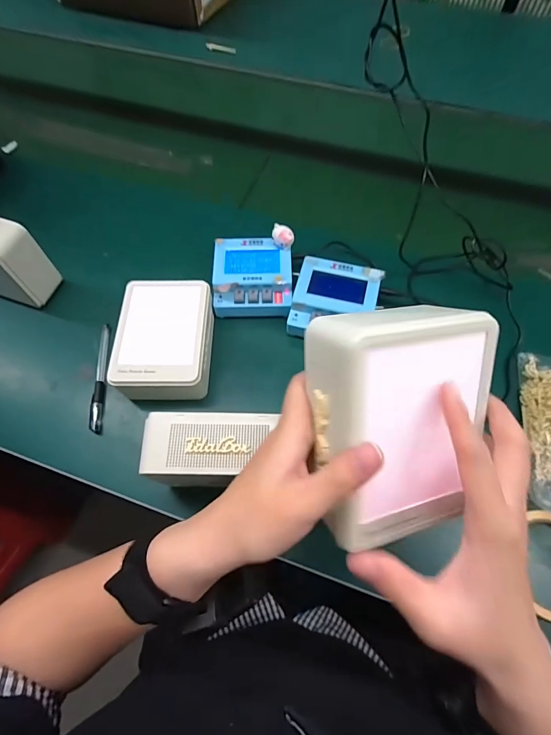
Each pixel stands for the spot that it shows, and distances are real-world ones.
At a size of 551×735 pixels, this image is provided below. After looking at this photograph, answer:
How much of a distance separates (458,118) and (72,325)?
0.858m

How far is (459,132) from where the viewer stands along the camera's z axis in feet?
2.593

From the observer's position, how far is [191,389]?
1.479 ft

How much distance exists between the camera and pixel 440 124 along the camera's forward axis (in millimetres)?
799

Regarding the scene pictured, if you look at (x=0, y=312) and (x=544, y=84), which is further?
(x=544, y=84)

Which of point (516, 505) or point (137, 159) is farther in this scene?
point (137, 159)

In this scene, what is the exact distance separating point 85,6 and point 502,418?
1314mm

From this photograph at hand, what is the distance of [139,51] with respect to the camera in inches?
32.77

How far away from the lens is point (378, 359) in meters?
0.194

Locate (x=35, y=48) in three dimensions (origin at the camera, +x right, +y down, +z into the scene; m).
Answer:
(-0.600, -0.799, 0.930)

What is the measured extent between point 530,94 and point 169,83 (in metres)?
0.883

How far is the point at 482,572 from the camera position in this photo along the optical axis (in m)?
0.189

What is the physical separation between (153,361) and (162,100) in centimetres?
77.4

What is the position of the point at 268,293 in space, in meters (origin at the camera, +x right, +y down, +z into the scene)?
(-0.009, -0.094, 0.474)

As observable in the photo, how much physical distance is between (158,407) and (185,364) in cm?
8.3

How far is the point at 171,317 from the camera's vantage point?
43.8 centimetres

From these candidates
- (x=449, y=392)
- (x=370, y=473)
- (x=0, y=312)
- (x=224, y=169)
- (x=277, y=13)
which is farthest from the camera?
(x=277, y=13)

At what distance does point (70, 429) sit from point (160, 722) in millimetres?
306

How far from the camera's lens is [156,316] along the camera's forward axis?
439 mm

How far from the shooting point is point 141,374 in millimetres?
409

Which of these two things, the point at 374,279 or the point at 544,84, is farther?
the point at 544,84

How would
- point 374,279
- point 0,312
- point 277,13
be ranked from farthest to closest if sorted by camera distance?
point 277,13 → point 0,312 → point 374,279

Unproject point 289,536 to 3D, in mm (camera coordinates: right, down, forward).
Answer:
(7, 89, 197)
